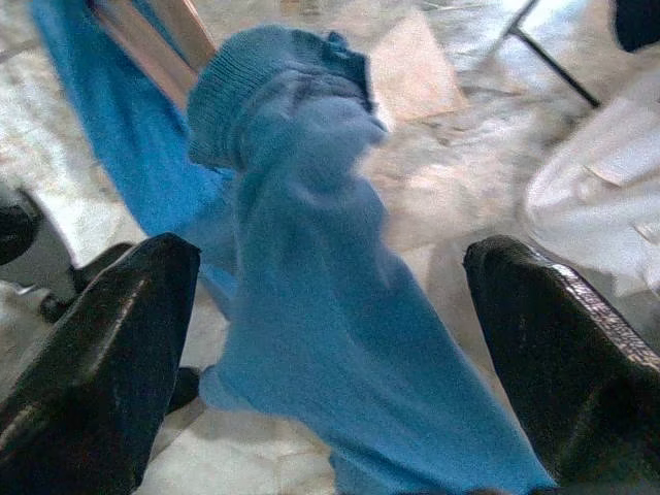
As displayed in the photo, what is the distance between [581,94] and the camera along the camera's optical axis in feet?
3.584

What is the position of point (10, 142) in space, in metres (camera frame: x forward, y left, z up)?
(0.846, 0.653, 0.207)

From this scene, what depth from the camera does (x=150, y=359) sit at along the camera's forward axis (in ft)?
0.242

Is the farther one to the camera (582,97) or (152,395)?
(582,97)

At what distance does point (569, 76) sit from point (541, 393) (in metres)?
1.266

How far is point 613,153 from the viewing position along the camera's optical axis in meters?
0.705

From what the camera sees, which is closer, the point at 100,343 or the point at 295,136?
the point at 100,343

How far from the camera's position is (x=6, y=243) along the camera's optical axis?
443mm

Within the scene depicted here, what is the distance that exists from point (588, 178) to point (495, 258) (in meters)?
0.806

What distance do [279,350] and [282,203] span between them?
0.039 meters

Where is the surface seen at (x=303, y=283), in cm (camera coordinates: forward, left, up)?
(10.4, 0.7, -1.0)

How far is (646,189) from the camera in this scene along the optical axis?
63.1 centimetres

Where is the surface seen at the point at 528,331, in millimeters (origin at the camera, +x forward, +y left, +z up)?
(75, -36, -16)

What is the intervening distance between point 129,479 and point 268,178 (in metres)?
0.069

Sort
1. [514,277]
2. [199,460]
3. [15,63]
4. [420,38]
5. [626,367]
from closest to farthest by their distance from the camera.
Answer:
1. [626,367]
2. [514,277]
3. [199,460]
4. [15,63]
5. [420,38]

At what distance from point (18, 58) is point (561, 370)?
3.873ft

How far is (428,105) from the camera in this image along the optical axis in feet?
3.332

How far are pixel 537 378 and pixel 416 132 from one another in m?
0.973

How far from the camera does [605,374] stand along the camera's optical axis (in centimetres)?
5.9

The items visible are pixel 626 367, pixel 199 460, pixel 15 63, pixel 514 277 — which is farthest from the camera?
pixel 15 63

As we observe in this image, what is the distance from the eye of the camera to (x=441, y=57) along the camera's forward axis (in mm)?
1069

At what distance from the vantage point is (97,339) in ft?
0.200
